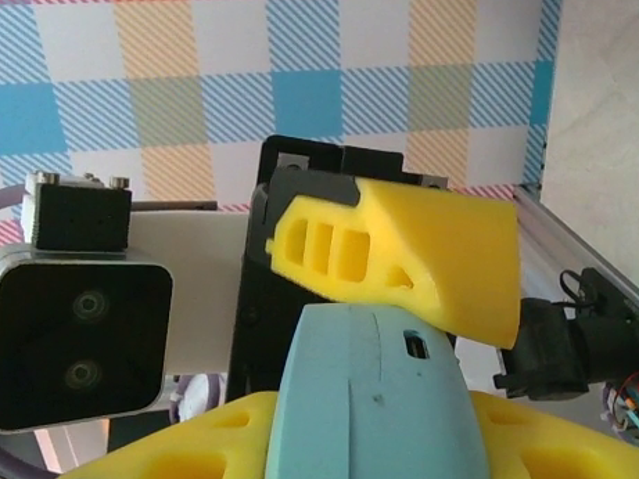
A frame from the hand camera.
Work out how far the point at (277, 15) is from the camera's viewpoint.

64.7 cm from the camera.

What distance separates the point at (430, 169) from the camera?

Roughly 74.9 cm from the viewpoint.

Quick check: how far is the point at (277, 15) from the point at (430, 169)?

It's about 28.6 cm.

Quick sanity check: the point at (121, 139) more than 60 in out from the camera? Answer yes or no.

no

